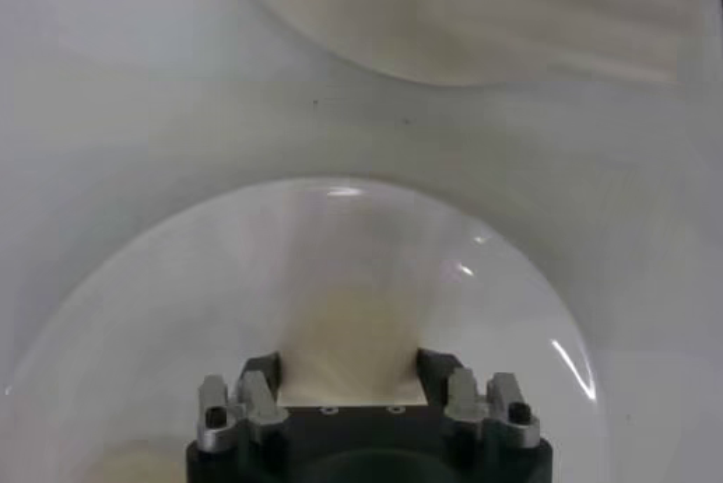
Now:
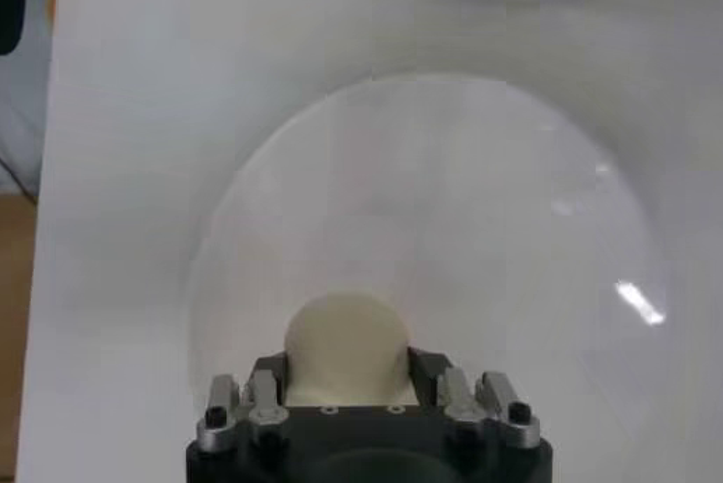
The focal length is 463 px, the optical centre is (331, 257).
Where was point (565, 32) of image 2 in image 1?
[493, 119]
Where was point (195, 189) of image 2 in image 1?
[16, 313]
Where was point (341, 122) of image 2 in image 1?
[204, 234]
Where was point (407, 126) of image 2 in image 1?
[292, 237]
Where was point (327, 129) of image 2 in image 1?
[186, 243]
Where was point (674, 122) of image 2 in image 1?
[618, 223]
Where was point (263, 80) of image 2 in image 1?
[112, 174]
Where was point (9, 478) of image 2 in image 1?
out of view
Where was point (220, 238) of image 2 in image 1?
[40, 383]
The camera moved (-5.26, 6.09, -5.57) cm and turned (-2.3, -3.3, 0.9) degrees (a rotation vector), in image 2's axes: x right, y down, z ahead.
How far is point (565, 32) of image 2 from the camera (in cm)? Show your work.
In image 1: (493, 119)
Lens distortion: small
Without the rotation = (493, 119) rotated by (2.3, 3.3, -0.9) degrees = (524, 92)
Shift in y = 92 - 32 = 60 px
Pixels from centre = 92 - 257 = -165 px
Depth = (focal length · move down - pixels from centre · move ahead) / shift = (463 · 6.09 - (-165) · (-5.57)) / 60 = (2819.67 - 919.05) / 60 = 1900.62 / 60 = 31.7 cm
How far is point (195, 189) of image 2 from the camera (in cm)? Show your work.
In image 1: (16, 313)
Lens distortion: small
Without the rotation = (16, 313) rotated by (2.3, 3.3, -0.9) degrees = (55, 297)
Shift in x = 55 - 195 = -140 px
Pixels from centre = 55 - 331 = -276 px
Depth = (focal length · move right - pixels from centre · move ahead) / shift = (463 · (-5.26) - (-276) · (-5.57)) / (-140) = (-2435.38 - 1537.32) / (-140) = -3972.7 / (-140) = 28.4 cm
